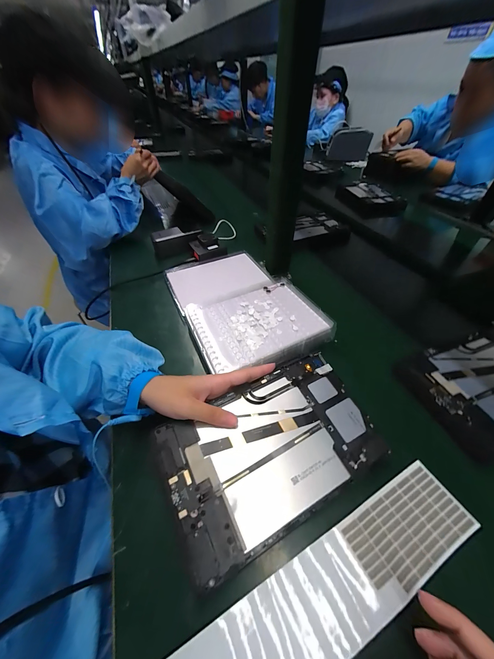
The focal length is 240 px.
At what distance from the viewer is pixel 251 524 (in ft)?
0.764

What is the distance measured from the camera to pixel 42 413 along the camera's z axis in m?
0.216

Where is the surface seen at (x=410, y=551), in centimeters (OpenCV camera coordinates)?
(16.1, 21.8, 23.7)

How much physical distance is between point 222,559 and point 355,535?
0.441 feet

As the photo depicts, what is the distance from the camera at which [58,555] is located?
23.0 centimetres

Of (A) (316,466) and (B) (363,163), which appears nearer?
(A) (316,466)

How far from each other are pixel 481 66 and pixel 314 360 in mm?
1304

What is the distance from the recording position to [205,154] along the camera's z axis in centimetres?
142.8

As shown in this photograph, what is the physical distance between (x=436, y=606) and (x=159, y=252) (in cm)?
70.3

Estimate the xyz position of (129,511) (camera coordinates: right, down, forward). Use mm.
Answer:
(-126, 194, 256)

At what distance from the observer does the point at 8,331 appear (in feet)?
0.993

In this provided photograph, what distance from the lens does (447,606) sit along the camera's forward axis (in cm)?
17.6

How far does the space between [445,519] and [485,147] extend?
51.47 inches

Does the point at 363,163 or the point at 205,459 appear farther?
the point at 363,163

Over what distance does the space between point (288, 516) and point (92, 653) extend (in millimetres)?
192

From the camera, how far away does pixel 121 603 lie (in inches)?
8.44

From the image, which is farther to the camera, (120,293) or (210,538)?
(120,293)

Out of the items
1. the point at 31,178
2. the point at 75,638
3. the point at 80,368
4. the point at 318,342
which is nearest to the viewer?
the point at 75,638

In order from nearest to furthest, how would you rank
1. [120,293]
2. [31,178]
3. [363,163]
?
[120,293], [31,178], [363,163]

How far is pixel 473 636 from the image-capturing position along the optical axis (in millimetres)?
163

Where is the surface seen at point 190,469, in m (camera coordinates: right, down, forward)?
(-0.059, 0.148, 0.253)

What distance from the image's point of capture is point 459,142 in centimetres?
100.2

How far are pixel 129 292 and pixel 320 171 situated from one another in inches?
43.59
